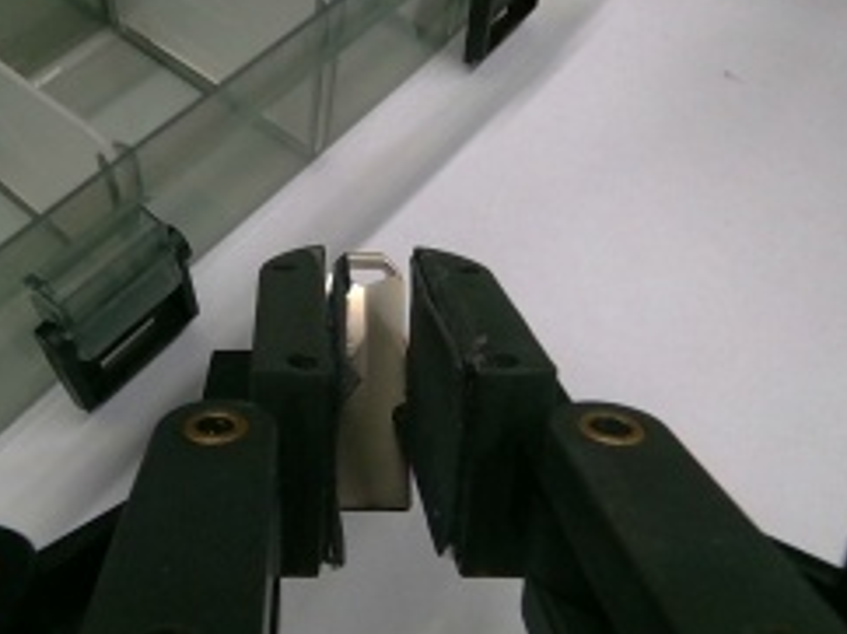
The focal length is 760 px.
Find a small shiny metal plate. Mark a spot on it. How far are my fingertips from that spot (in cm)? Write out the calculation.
Where the fingertips would meet: at (386, 329), depth ≈ 11.2 cm
Small shiny metal plate: at (372, 397), depth ≈ 9.5 cm
Forward = object depth - fingertip depth = 9.5 - 11.2 = -1.7 cm
Right of the fingertips ≈ -0.3 cm
Down from the fingertips ≈ 0.8 cm
Total distance = √(forward² + right² + down²) = √((-1.7)² + (-0.3)² + 0.8²) = 1.9 cm
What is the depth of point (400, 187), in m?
0.163
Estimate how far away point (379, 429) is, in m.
0.094
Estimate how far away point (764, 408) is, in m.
0.140
